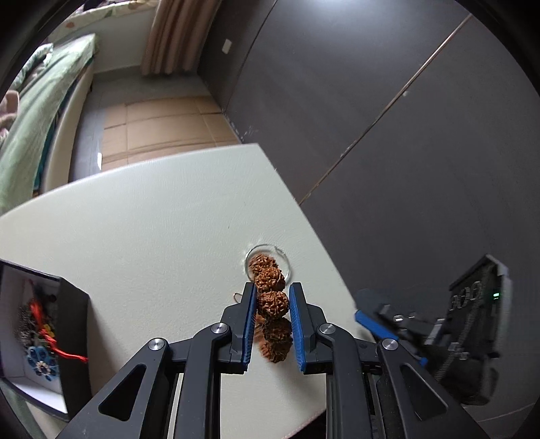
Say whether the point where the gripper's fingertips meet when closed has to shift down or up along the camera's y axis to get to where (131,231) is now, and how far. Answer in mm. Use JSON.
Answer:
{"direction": "up", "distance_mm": 39}

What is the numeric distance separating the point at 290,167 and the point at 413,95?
1.690 feet

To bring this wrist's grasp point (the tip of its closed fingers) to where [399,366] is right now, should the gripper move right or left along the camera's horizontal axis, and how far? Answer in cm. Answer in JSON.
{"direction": "right", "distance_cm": 4.3}

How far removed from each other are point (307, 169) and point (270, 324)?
2.145 ft

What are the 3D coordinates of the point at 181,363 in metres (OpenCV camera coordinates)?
(-0.033, 0.048, 0.061)

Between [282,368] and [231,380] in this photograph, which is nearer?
[231,380]

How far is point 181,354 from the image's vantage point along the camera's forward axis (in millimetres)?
65

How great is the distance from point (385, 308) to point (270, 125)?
0.822 metres

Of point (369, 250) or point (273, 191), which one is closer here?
point (273, 191)

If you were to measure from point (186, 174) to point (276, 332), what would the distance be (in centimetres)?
21.2

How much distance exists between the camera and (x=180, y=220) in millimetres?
209

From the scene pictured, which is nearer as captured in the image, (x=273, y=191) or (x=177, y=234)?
(x=177, y=234)

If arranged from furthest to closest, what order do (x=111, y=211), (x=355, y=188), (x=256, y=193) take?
1. (x=355, y=188)
2. (x=256, y=193)
3. (x=111, y=211)

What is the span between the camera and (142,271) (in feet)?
0.557

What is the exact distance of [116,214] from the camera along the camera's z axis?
0.587 ft

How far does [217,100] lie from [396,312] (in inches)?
53.36

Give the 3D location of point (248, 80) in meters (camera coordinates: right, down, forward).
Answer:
(-0.108, -0.732, 0.780)

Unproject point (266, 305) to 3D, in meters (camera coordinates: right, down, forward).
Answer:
(-0.003, 0.039, 0.111)

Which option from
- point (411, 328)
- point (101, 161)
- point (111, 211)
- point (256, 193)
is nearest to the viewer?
point (411, 328)

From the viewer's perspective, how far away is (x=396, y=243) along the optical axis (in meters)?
0.502

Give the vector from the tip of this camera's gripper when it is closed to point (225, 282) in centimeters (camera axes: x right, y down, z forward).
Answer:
(-4.6, 1.2, 6.9)

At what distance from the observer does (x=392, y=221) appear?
49.8 cm

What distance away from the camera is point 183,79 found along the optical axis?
42.94 inches

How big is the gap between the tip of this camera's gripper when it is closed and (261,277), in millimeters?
10

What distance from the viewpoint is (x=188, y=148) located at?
823mm

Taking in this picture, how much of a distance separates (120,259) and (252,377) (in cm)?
17.2

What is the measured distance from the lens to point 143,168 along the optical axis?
215 millimetres
